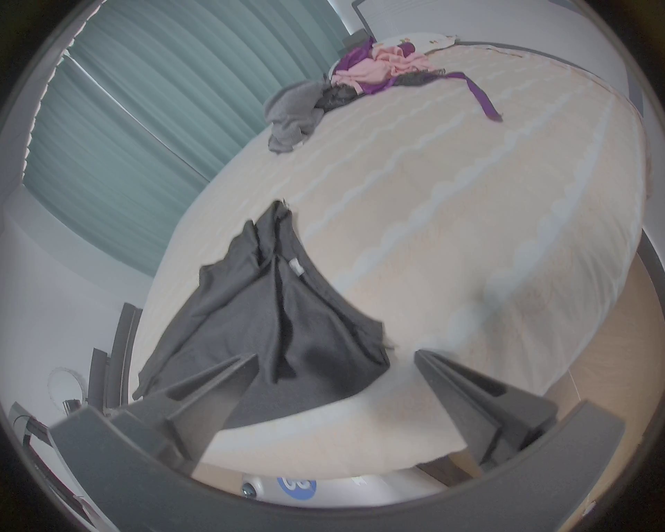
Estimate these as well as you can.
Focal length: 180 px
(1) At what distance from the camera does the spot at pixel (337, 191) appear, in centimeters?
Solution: Approx. 19.5 centimeters.
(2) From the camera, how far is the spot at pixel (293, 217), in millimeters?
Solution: Approx. 216 millimeters.
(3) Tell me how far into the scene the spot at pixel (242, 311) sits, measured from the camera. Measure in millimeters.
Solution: Approx. 164 millimeters.
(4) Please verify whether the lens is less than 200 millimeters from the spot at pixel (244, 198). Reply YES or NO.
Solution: NO.
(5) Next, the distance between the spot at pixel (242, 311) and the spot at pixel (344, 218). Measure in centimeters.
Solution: Approx. 13.5 centimeters.
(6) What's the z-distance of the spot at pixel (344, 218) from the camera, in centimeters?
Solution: Approx. 16.9 centimeters.
